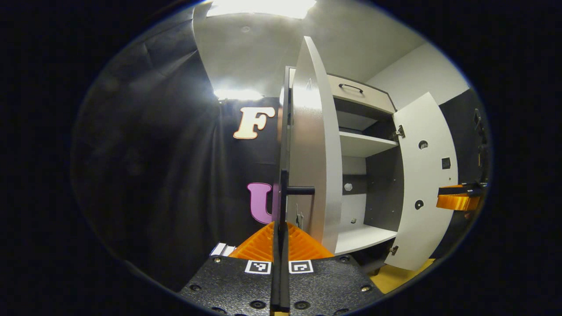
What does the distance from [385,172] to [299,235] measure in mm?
642

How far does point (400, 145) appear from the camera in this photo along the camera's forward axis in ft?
1.37

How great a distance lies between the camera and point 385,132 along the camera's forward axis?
52.9 cm

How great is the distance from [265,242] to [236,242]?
0.82m

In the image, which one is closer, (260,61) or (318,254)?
(318,254)

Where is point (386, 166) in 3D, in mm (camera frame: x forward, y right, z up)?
(528, 502, -35)

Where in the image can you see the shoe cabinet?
(364,175)

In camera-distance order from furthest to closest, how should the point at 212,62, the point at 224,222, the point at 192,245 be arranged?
1. the point at 212,62
2. the point at 224,222
3. the point at 192,245

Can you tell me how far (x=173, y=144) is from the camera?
48.8 centimetres

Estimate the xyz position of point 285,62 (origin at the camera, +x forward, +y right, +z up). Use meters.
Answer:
(1.394, 0.059, 1.410)

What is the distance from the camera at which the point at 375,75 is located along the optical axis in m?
1.45

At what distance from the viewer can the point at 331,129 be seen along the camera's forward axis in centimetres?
12.2

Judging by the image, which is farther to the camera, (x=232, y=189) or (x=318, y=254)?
(x=232, y=189)

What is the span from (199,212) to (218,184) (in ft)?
0.76

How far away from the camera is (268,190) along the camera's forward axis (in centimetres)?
83.8

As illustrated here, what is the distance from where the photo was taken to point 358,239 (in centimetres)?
41.3

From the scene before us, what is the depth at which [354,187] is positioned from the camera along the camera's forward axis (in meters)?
0.68

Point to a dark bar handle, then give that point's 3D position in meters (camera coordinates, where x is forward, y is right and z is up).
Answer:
(300, 191), at (0.135, 0.019, -0.036)

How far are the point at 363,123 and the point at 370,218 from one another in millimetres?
580
